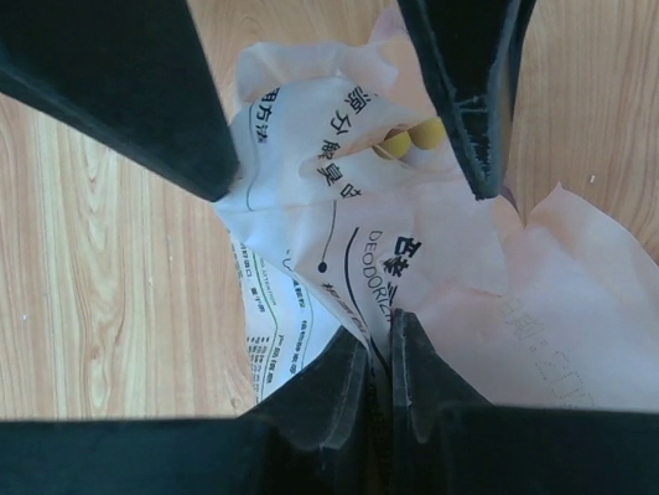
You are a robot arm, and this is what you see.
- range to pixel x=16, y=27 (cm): 8.3
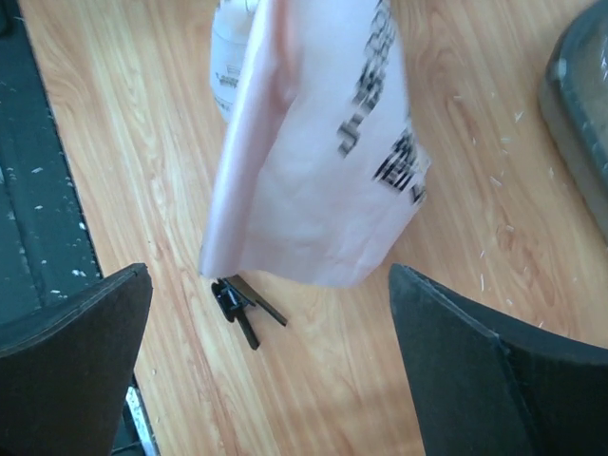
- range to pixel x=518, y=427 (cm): 7.5
